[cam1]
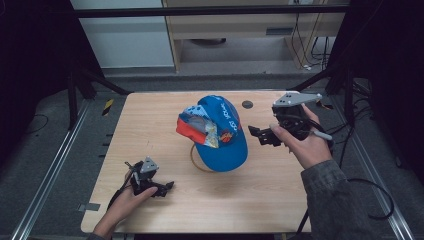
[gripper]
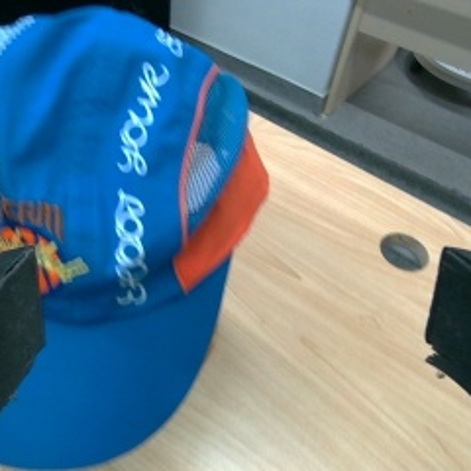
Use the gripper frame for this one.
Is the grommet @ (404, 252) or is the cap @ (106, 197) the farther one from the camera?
Between the grommet @ (404, 252) and the cap @ (106, 197), the one lying at greater depth is the grommet.

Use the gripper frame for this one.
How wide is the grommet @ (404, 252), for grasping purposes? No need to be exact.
The breadth of the grommet @ (404, 252) is about 5 cm.

